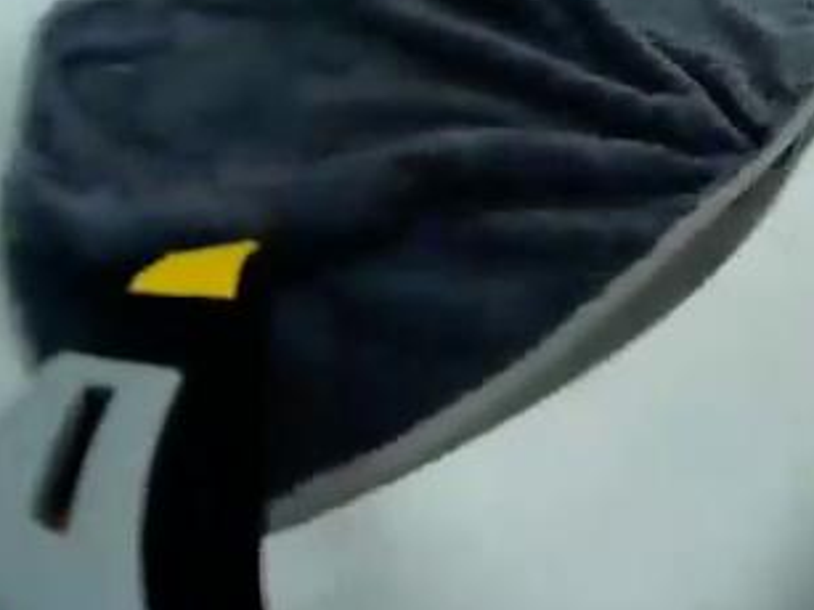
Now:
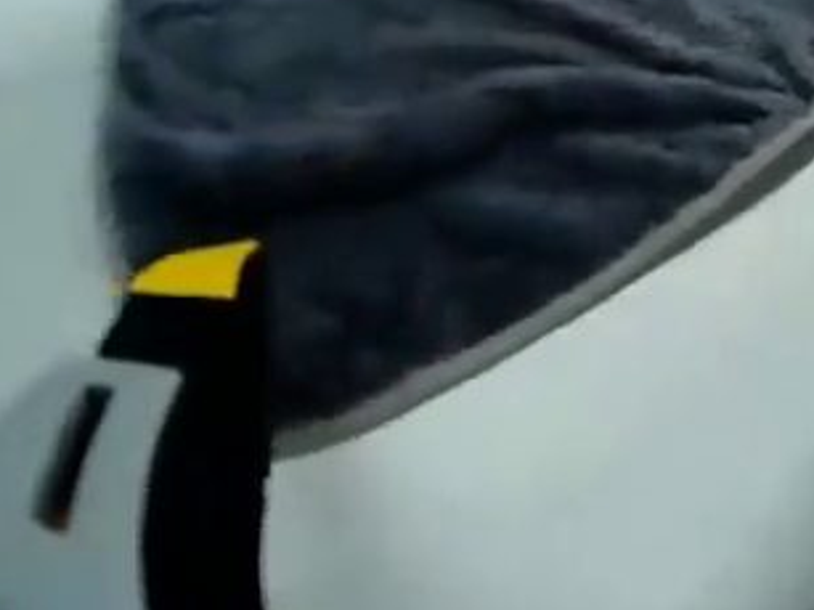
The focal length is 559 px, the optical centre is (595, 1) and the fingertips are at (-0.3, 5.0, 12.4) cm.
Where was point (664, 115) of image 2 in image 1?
[600, 178]
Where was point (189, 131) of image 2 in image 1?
[87, 197]
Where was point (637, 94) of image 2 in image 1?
[572, 156]
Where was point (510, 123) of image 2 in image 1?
[417, 197]
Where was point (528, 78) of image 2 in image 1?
[449, 142]
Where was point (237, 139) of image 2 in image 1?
[135, 208]
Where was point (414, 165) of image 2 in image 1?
[313, 247]
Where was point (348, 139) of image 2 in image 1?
[247, 212]
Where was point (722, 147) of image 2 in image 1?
[663, 207]
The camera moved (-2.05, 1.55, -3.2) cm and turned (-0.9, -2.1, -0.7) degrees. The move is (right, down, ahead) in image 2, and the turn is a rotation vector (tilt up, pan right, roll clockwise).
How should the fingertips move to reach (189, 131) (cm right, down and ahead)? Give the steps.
Match in image 1: (87, 197)
Lens distortion: too large to triangulate
Depth ≈ 16.9 cm
Right of the camera ≈ -15.6 cm
Down from the camera ≈ 5.0 cm
Offset = (right, down, depth) - fingertips = (-15.6, 5.0, 16.9) - (-0.3, 5.0, 12.4) = (-15.3, 0.0, 4.5) cm
Between the fingers? no
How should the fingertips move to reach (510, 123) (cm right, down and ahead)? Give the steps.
Match in image 1: (417, 197)
Lens distortion: too large to triangulate
Depth ≈ 20.9 cm
Right of the camera ≈ -3.3 cm
Down from the camera ≈ 4.7 cm
Offset = (right, down, depth) - fingertips = (-3.3, 4.7, 20.9) - (-0.3, 5.0, 12.4) = (-3.0, -0.3, 8.5) cm
Between the fingers? no
